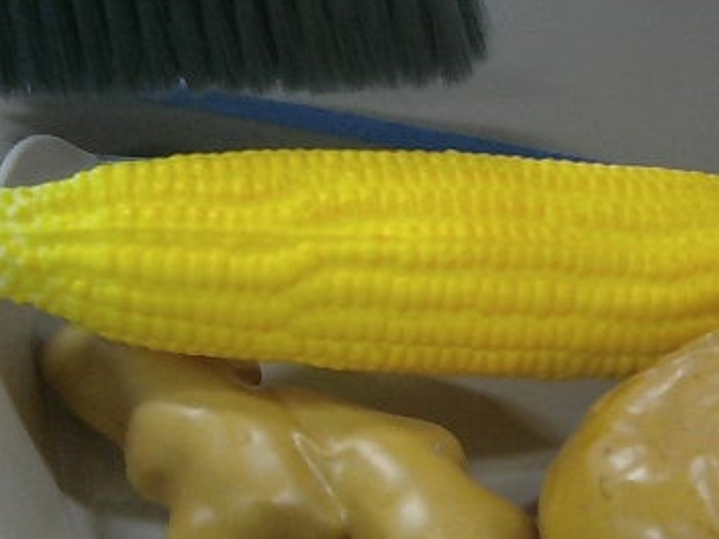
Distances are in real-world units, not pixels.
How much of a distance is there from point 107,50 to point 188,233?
0.306 ft

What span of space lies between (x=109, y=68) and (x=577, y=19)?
0.505 ft

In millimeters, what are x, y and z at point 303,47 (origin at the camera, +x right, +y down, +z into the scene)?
(-14, -57, 250)

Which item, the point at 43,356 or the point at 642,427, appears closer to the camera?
the point at 642,427

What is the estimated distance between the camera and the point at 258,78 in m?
0.26

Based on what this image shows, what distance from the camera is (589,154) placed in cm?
28.0

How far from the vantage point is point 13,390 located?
208 millimetres

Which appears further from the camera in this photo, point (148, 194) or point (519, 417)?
point (519, 417)

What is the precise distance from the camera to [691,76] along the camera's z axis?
0.30m

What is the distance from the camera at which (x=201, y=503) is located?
18.2 centimetres

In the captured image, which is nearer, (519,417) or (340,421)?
(340,421)

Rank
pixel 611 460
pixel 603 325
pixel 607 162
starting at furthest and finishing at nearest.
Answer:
pixel 607 162 → pixel 603 325 → pixel 611 460

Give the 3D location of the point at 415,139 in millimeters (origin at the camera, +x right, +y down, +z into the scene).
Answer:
(17, -39, 284)

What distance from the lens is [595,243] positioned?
0.615 ft

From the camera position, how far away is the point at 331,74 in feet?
0.83

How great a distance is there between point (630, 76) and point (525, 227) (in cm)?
13.6

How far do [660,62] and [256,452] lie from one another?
19.9cm

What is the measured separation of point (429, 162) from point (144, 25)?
0.306 ft

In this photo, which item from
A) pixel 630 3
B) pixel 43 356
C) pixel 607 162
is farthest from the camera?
pixel 630 3

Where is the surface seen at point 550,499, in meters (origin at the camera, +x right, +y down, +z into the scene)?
(0.036, 0.043, 0.174)

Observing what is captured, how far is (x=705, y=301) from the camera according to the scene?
0.618ft

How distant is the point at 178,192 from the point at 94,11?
0.09 metres

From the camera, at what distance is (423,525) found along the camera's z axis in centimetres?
16.9
